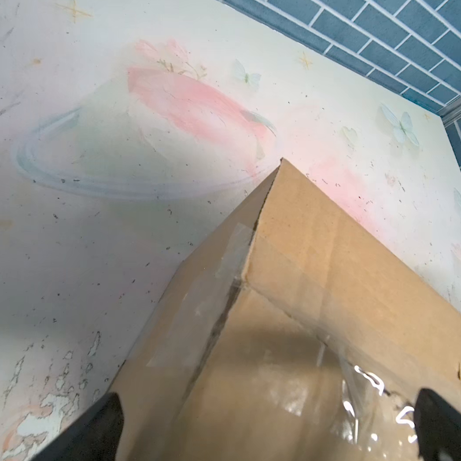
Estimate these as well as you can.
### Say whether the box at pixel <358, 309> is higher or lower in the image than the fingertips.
higher

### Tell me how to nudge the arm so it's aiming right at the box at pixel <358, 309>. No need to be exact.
4 centimetres to the right, 0 centimetres up

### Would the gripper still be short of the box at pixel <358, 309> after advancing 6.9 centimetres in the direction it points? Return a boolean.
false

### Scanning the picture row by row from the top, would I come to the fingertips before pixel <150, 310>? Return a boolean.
false

